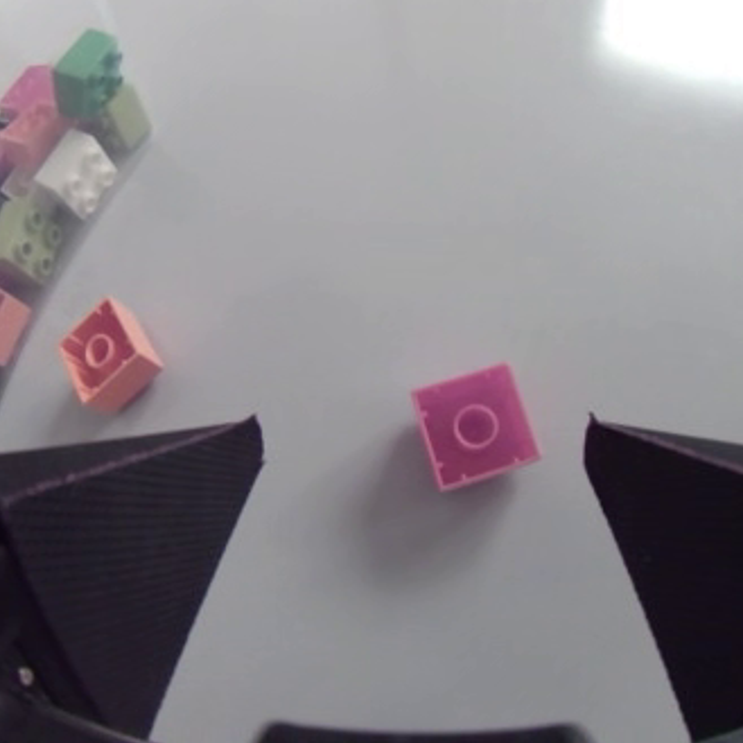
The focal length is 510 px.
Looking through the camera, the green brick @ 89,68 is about 17.5 cm away.
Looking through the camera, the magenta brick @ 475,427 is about 15.1 cm away.
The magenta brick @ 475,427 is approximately 3.2 cm in width.
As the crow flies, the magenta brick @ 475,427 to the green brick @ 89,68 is 21.7 cm.
